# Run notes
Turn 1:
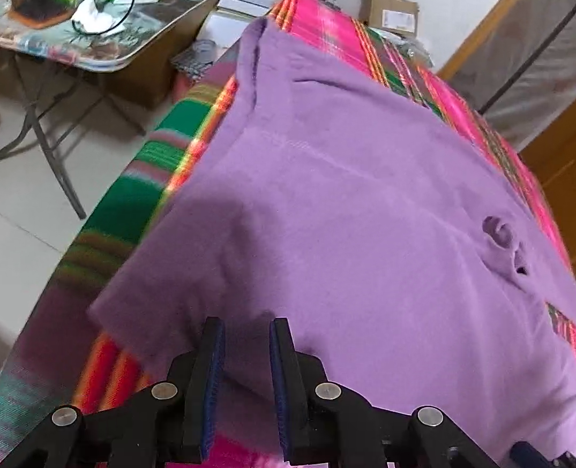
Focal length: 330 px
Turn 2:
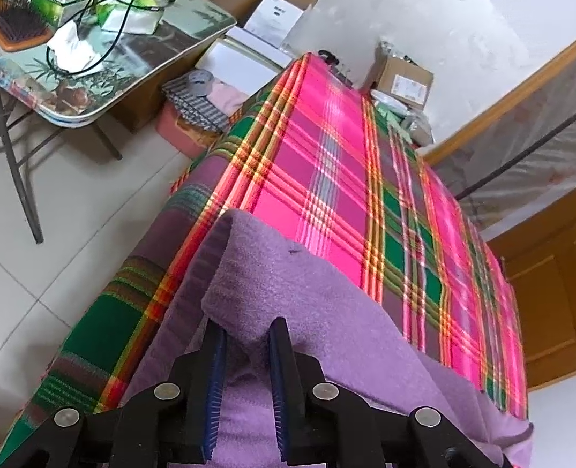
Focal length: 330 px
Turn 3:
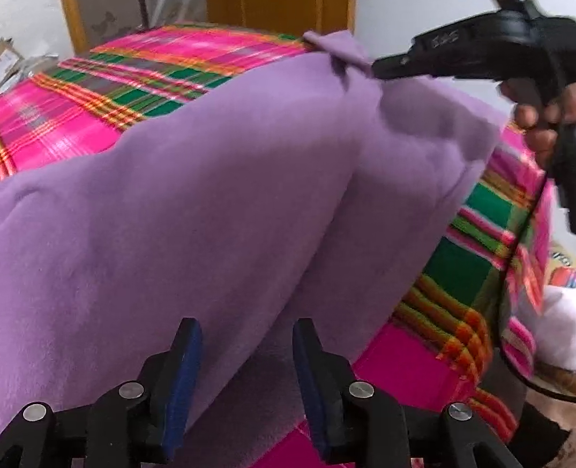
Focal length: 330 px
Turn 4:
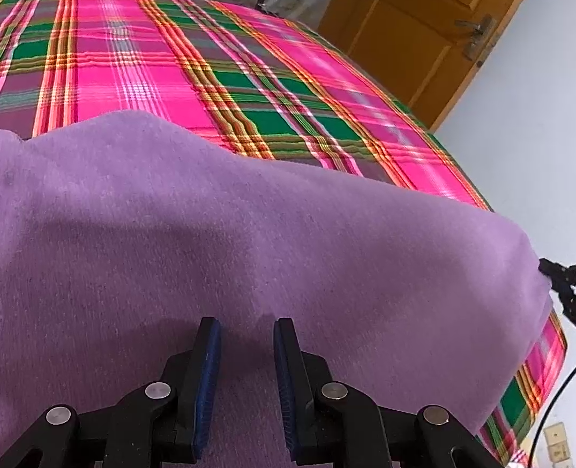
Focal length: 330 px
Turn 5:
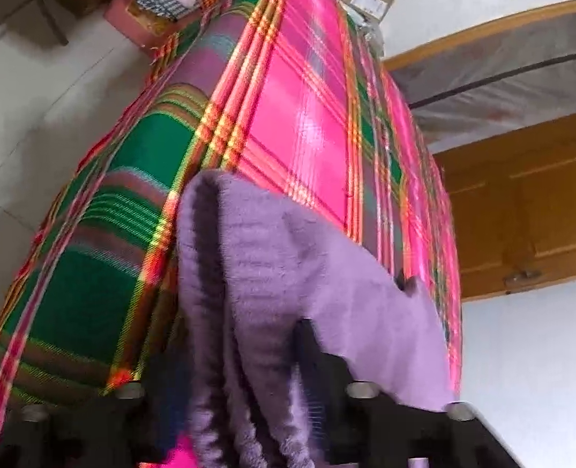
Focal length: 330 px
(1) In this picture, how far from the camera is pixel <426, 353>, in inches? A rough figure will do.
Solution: approx. 12 inches
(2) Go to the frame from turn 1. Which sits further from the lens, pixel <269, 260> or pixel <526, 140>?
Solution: pixel <526, 140>
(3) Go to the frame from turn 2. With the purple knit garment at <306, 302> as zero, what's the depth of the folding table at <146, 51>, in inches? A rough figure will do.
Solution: approx. 12 inches
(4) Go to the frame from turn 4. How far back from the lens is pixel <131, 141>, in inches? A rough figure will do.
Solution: approx. 5 inches
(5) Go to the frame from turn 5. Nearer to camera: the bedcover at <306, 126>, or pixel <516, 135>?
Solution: the bedcover at <306, 126>
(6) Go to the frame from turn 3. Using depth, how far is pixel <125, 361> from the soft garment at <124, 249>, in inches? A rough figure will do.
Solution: approx. 2 inches
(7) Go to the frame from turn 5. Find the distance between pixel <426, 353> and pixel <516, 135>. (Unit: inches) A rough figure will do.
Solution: approx. 78 inches
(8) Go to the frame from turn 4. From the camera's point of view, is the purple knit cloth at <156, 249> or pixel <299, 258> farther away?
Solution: pixel <299, 258>
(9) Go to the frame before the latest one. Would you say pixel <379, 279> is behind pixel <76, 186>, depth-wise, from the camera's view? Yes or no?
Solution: yes
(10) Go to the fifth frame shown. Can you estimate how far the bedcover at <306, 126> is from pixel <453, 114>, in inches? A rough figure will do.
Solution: approx. 75 inches
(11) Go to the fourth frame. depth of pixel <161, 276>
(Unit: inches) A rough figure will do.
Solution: approx. 5 inches
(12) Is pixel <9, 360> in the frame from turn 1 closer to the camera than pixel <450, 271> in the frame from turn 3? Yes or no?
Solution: yes
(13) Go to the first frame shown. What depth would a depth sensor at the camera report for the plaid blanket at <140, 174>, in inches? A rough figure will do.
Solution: approx. 6 inches
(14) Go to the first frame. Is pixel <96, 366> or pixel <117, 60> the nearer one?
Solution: pixel <96, 366>
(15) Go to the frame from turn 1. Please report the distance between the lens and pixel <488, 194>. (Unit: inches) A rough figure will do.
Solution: approx. 13 inches
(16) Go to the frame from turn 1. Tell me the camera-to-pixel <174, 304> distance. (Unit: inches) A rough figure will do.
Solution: approx. 5 inches
